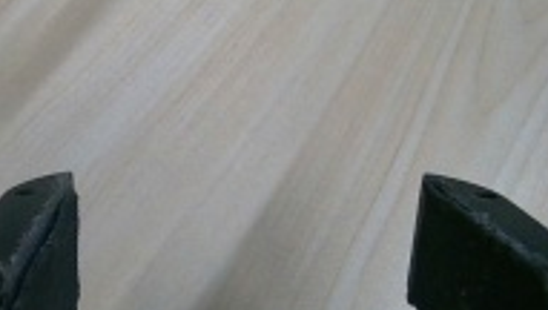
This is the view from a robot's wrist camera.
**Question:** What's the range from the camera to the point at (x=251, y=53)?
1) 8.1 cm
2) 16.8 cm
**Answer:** 2) 16.8 cm

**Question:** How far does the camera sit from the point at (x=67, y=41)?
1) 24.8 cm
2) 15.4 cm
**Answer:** 2) 15.4 cm

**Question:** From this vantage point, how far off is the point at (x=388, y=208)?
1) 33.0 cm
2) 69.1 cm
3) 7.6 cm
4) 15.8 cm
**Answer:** 4) 15.8 cm

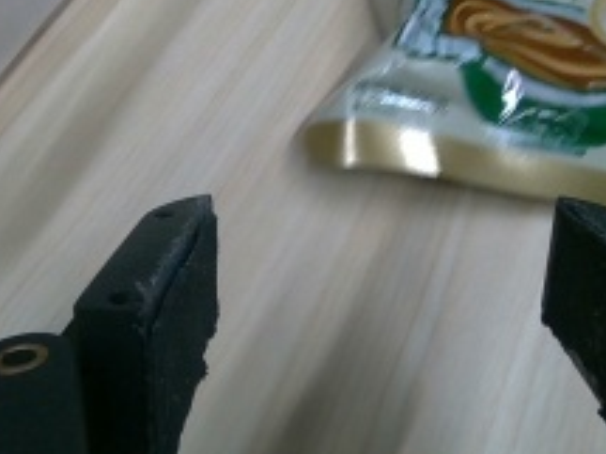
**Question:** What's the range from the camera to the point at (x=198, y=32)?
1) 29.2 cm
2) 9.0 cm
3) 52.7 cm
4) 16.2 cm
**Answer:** 4) 16.2 cm

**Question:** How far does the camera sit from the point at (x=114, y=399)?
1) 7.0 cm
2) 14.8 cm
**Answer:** 1) 7.0 cm

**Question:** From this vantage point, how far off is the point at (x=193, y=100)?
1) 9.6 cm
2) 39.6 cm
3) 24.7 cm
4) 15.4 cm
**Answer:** 4) 15.4 cm

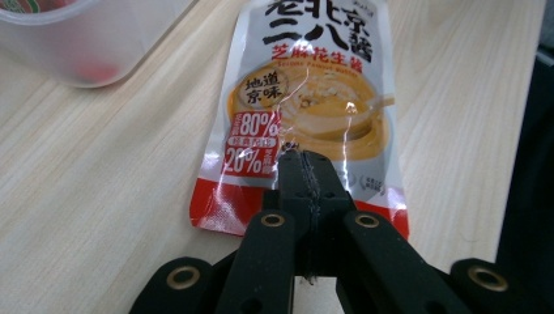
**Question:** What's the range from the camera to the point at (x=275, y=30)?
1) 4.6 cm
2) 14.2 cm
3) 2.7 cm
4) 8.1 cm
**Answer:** 2) 14.2 cm

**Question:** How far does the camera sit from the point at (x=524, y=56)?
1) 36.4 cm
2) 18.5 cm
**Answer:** 2) 18.5 cm

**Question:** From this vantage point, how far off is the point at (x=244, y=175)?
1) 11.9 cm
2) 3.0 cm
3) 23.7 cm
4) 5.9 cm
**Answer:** 1) 11.9 cm

